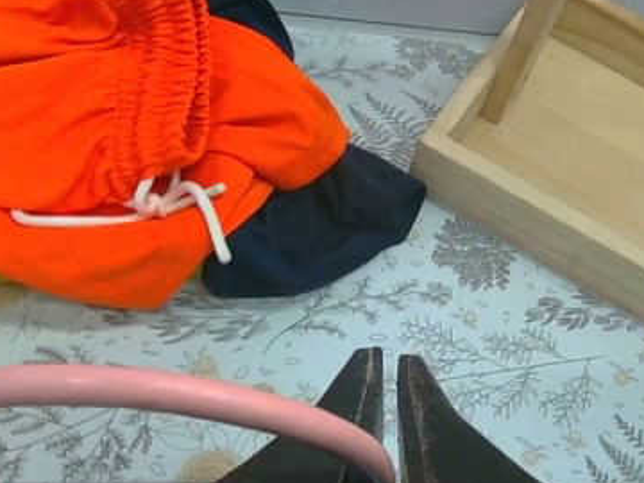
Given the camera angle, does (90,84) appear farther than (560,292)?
No

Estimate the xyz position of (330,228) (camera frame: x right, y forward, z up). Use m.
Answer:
(0.006, 0.463, 0.008)

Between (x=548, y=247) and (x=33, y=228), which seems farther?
(x=548, y=247)

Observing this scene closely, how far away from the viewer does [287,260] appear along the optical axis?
0.437 metres

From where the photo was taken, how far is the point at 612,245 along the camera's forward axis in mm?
431

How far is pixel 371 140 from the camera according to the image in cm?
52.8

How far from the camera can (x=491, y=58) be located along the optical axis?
0.508 metres

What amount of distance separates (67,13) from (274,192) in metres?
0.157

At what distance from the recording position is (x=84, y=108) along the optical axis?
16.33 inches

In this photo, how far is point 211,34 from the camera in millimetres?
445

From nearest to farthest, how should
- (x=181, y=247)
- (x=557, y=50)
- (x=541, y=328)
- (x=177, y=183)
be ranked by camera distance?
(x=181, y=247) → (x=177, y=183) → (x=541, y=328) → (x=557, y=50)

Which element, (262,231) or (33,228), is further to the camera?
(262,231)

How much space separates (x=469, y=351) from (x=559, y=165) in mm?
177

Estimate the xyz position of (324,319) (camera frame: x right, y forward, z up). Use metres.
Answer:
(0.003, 0.443, -0.049)

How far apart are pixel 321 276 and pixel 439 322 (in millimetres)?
82

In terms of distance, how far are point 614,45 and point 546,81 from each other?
0.068 meters

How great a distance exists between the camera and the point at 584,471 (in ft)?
1.320

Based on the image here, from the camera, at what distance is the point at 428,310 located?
453 mm

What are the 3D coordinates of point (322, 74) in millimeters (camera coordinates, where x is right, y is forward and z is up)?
(2, 559, 130)

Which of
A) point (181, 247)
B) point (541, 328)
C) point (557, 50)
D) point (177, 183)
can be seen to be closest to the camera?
point (181, 247)

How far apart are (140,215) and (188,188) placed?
33 millimetres

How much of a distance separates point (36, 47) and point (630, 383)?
1.363 ft

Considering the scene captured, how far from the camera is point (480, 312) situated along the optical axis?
45.5 cm
